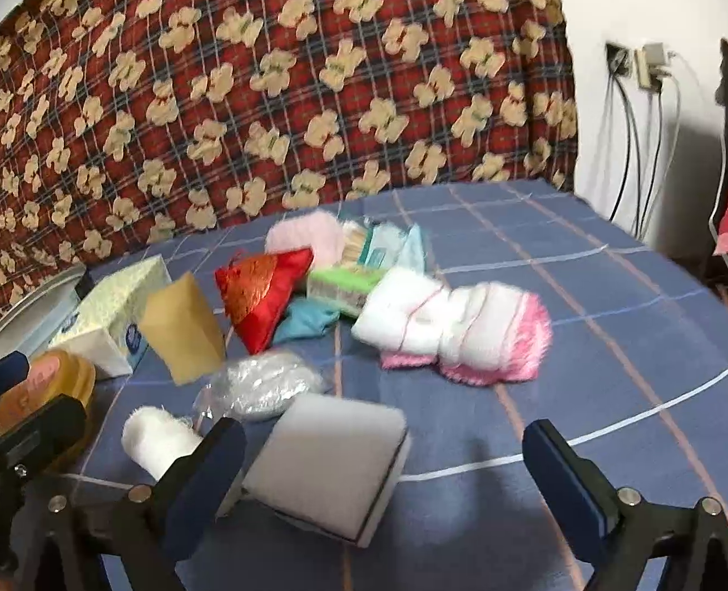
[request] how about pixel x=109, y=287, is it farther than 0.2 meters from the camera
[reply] Yes.
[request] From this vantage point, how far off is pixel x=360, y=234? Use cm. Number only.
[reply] 30.8
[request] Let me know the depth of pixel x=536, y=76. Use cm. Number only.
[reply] 41.7
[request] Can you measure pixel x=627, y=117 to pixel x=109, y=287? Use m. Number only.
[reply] 0.852
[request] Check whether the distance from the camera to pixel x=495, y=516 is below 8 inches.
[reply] Yes.
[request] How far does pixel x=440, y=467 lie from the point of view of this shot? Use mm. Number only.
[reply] 136
